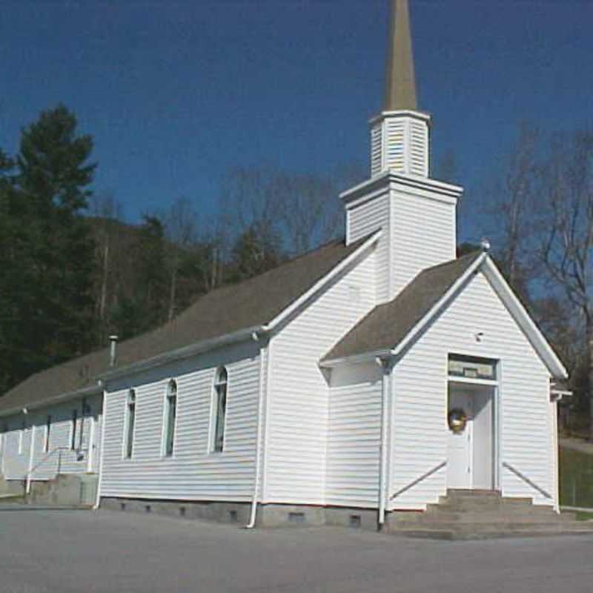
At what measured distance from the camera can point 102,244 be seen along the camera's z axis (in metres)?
70.0

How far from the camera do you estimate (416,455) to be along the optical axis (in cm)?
2069

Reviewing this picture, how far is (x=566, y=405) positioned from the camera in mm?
57031

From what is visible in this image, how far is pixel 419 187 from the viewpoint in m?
24.7

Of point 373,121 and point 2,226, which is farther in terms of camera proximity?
point 2,226

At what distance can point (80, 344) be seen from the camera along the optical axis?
59438 millimetres

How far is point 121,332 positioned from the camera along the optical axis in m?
59.1

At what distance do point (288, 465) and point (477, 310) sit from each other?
5.54 m

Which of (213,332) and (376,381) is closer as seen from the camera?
(376,381)

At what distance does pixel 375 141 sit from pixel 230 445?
8948mm

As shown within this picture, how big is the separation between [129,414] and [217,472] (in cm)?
712

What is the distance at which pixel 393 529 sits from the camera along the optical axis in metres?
19.6

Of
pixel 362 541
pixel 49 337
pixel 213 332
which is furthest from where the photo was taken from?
pixel 49 337

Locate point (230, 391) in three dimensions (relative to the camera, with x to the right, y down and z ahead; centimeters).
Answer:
(-158, 229, 2356)

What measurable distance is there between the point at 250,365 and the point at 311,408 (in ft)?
5.63

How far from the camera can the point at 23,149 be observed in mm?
65062

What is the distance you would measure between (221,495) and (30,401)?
64.5 ft

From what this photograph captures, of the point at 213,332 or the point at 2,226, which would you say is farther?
the point at 2,226

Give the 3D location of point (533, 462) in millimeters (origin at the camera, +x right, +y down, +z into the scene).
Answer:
(5428, 3797, 22422)

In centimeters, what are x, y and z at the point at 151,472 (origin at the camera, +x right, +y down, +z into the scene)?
(-405, 491, 2731)

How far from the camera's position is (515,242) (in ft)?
166

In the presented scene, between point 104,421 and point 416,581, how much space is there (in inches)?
834

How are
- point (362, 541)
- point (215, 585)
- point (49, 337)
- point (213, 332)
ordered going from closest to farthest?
1. point (215, 585)
2. point (362, 541)
3. point (213, 332)
4. point (49, 337)
